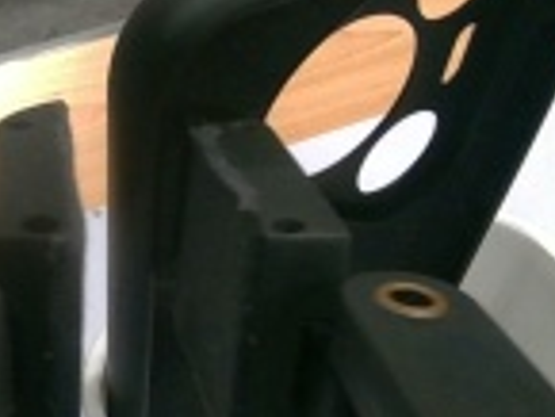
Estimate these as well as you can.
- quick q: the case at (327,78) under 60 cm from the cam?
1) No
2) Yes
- 2
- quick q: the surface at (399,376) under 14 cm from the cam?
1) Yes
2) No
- 1
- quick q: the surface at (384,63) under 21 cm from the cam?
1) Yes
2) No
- 2
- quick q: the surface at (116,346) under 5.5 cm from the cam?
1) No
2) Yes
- 1
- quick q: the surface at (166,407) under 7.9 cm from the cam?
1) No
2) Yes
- 1
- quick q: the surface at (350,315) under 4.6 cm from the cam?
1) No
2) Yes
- 1
